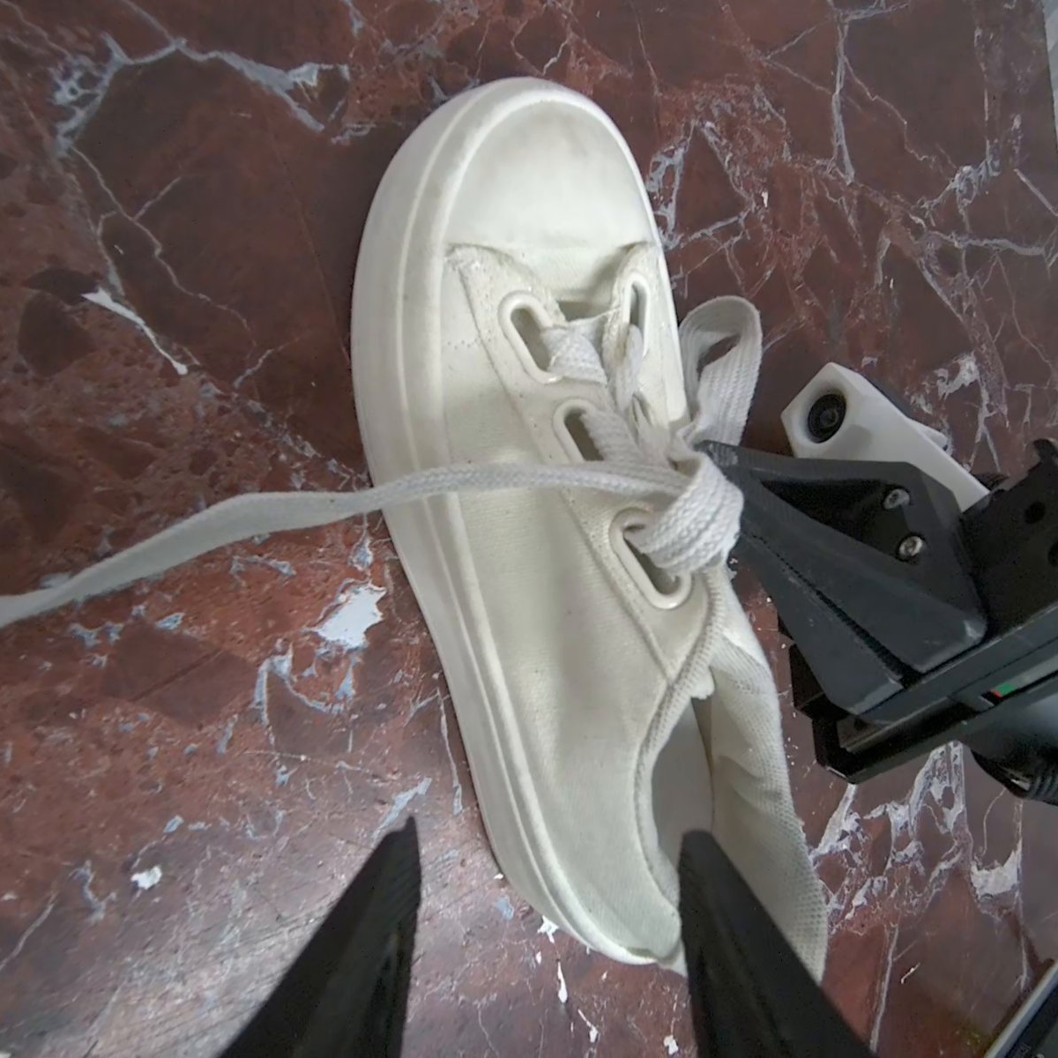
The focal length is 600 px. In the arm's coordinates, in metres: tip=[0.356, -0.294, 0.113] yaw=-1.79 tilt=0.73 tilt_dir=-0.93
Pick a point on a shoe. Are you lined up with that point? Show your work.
Shoe: at (518, 361)
Where the gripper would land if lowered vertically: (372, 727)
Offset right in the image ≈ 0.023 m
Offset up in the image ≈ 0.095 m
Image right, in the arm's axes = (cos(yaw), sin(yaw)) = (cos(-1.79), sin(-1.79)) = (-0.217, -0.976)
Image up, in the arm's axes = (-sin(yaw), cos(yaw)) = (0.976, -0.217)
Move = offset right × image right + offset up × image up = 0.023 × (-0.217, -0.976) + 0.095 × (0.976, -0.217) = (0.088, -0.043) m
Goal = tip + move = (0.356, -0.294) + (0.088, -0.043) = (0.444, -0.337) m
Length of the move = √(0.088² + (-0.043)²) = 0.098 m
Lined up (within 0.02 m)? 0.098 ≥ 0.02, so no
